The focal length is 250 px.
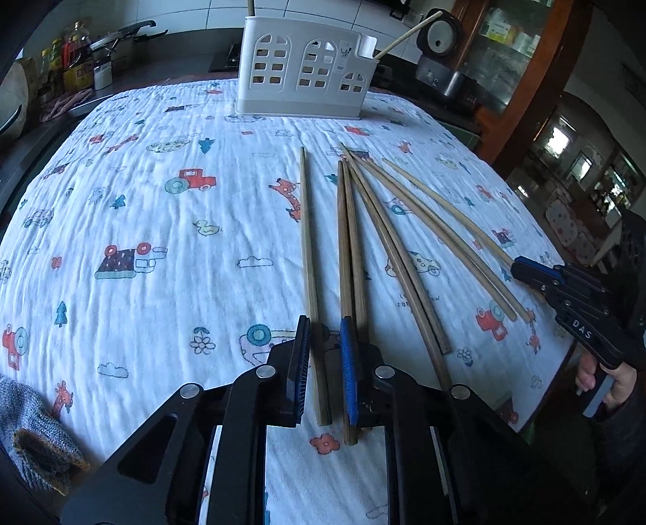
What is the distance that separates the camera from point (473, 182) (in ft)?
1.060

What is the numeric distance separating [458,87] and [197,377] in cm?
120.2

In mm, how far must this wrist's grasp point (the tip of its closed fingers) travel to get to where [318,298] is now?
22

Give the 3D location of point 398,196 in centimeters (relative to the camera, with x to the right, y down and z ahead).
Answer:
(7.0, -6.3, 22.9)

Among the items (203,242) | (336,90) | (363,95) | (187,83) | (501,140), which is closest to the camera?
(203,242)

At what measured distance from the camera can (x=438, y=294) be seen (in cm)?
17.1

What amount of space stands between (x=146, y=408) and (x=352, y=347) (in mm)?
109

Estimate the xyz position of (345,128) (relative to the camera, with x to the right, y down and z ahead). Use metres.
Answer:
(0.026, -0.186, 0.313)

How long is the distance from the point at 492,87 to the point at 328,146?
123.0 centimetres

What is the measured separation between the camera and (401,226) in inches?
8.13

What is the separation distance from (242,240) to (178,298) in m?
0.058

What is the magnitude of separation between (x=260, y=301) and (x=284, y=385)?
0.234 ft

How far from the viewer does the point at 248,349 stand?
0.120 metres

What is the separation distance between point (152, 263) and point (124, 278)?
2.3 cm

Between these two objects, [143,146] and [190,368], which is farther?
[143,146]

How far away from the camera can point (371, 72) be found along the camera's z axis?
11.15 inches

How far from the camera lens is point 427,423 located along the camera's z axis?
5.3 centimetres

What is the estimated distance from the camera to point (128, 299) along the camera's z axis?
0.373 feet

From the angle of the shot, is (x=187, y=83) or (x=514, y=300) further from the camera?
(x=187, y=83)

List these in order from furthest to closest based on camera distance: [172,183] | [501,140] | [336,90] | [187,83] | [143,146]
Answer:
1. [501,140]
2. [187,83]
3. [336,90]
4. [143,146]
5. [172,183]

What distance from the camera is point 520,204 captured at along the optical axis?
35.6 centimetres

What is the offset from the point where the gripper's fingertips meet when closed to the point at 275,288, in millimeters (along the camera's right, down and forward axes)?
(-30, -18, 15)

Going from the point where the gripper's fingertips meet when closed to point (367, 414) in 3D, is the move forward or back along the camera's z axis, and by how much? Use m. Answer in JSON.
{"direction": "back", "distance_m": 0.065}

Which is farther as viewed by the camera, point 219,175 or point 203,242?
point 219,175

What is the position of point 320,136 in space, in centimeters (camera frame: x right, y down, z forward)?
(-0.6, -14.9, 27.2)

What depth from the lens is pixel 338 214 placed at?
194mm

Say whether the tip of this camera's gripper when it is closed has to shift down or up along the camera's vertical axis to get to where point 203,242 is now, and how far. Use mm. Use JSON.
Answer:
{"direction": "up", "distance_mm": 47}
